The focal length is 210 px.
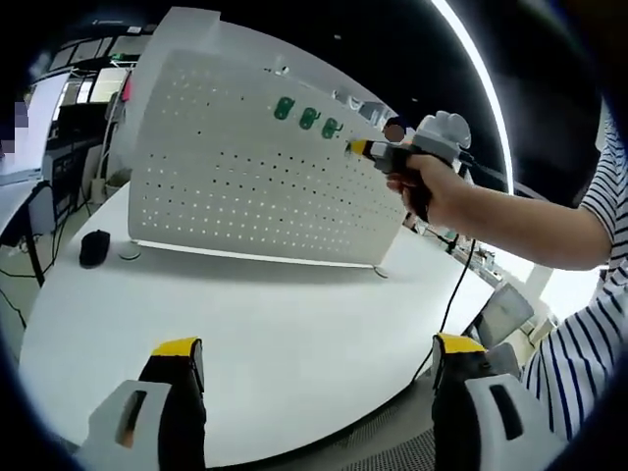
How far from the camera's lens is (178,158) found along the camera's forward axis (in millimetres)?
275

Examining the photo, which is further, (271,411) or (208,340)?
(208,340)

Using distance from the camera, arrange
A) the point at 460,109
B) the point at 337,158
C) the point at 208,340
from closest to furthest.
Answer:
the point at 208,340, the point at 337,158, the point at 460,109

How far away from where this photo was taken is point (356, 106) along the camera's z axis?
241.2 centimetres

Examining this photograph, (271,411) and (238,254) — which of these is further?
(238,254)

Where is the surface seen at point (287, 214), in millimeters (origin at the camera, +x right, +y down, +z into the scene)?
(-60, -59, 432)

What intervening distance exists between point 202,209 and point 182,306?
7.14 inches

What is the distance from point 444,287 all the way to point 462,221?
761mm

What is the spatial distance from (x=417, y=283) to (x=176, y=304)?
75.2 cm

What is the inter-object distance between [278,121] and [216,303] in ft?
1.07

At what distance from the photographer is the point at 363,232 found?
564mm

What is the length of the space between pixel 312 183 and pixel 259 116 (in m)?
0.18

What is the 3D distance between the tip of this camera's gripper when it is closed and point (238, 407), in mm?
158

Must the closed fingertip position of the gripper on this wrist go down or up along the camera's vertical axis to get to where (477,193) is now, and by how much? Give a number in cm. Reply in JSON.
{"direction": "up", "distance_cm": 10.0}

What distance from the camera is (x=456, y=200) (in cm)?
18.0

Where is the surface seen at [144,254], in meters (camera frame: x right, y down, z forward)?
(-0.323, 0.023, 0.294)

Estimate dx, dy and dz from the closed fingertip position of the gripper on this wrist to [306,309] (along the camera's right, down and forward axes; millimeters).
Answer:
(-14, 73, 245)

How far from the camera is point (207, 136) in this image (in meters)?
0.28

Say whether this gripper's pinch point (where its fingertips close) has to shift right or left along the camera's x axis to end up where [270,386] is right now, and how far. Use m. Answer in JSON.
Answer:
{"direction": "left", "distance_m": 0.053}

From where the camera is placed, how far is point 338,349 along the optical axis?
30.2 cm

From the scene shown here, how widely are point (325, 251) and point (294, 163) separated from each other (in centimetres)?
24.4

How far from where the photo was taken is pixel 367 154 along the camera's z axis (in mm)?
300

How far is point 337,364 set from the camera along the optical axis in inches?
10.77

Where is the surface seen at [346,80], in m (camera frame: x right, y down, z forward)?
(0.483, -2.501, 2.482)

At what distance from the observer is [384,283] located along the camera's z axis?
1.962 ft

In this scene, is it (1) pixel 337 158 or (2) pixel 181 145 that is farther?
(1) pixel 337 158

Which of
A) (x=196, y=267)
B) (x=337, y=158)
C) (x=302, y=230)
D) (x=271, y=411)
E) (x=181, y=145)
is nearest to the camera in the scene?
(x=271, y=411)
